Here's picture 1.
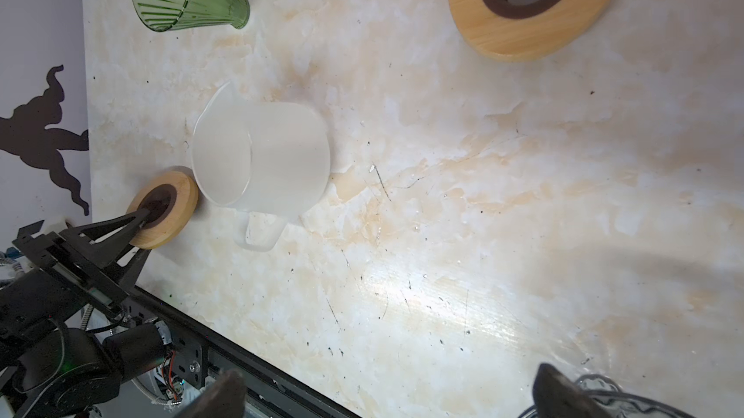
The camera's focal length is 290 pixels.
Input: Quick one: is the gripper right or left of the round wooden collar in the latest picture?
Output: left
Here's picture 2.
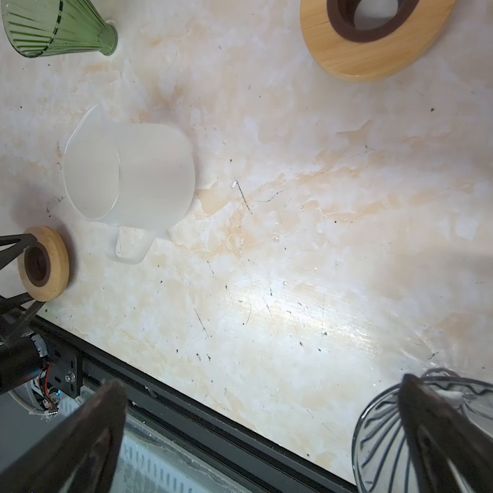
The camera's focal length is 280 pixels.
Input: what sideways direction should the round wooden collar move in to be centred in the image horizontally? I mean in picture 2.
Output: left
